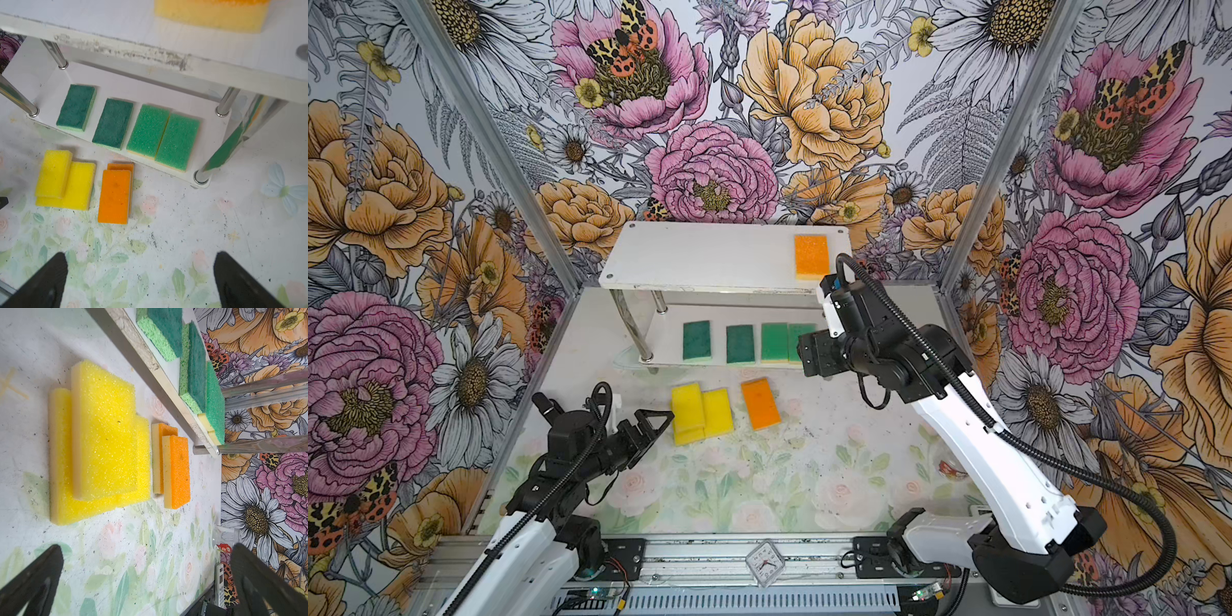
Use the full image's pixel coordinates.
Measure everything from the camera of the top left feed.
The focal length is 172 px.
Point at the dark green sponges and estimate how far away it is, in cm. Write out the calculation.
Location: (77, 107)
Edges: (69, 129), (84, 85)
Size in the image = sqrt((84 - 69)^2 + (129 - 85)^2) = 46 px
True size: about 11.8 cm
Depth = focal length * true size / size in the image = 172 * 11.8 / 46 = 44.1 cm
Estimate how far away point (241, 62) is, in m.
0.102
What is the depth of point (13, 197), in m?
0.474
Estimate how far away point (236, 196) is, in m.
0.407
